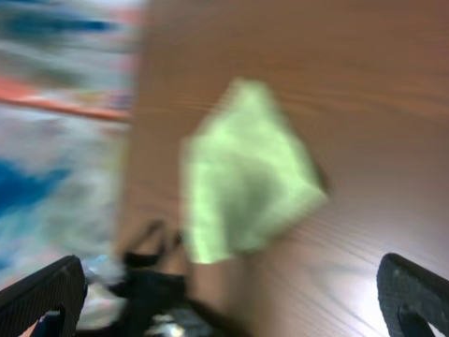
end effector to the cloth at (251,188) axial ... 36.3 cm.
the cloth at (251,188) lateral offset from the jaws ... Right 3.7 cm.
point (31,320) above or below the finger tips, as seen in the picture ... Below.
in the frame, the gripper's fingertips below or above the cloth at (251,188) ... Below.
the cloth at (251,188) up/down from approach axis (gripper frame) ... Down 16.5 cm.
